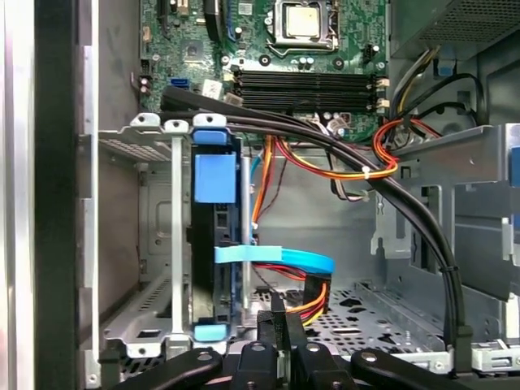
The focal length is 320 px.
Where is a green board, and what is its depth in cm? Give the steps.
Location: (179, 50)
Edges: (140, 55), (384, 55)
Apparent size = 384 - 140 = 244 px
True size ≈ 24.6 cm
Depth = focal length * true size / apparent size = 320 * 24.6 / 244 = 32.3 cm
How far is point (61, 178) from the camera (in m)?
0.15
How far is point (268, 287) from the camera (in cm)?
32.7
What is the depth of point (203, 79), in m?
0.32
